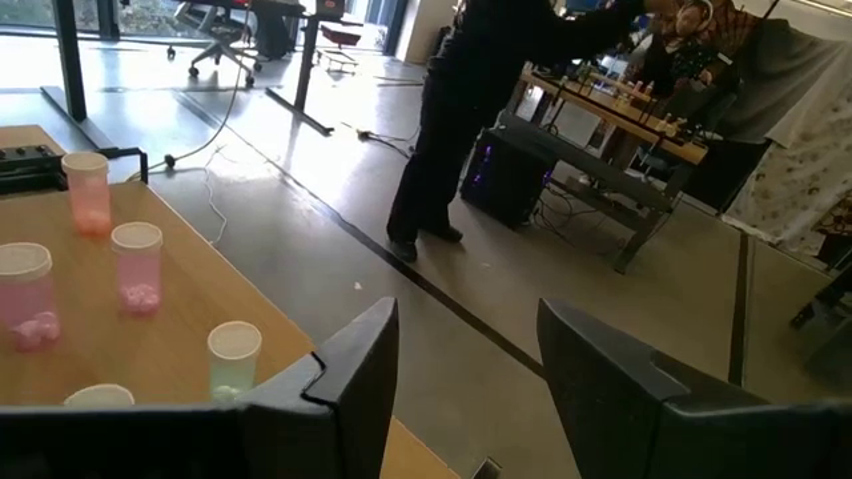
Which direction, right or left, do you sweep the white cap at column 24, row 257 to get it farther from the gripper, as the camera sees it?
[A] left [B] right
A
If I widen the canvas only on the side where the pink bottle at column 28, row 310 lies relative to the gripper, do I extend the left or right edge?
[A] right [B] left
B
